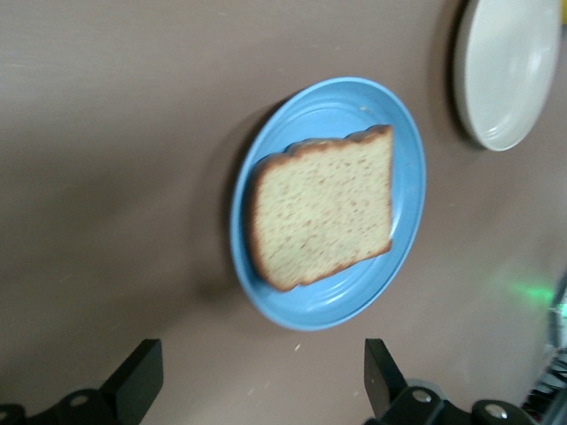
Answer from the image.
The blue plate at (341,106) is located 185mm from the end effector's fingertips.
Lining up the fingers on the slice means moving them 36mm right and 54mm up.
Counting only the direction the gripper points, the slice is ahead of the jaw tips by 103mm.
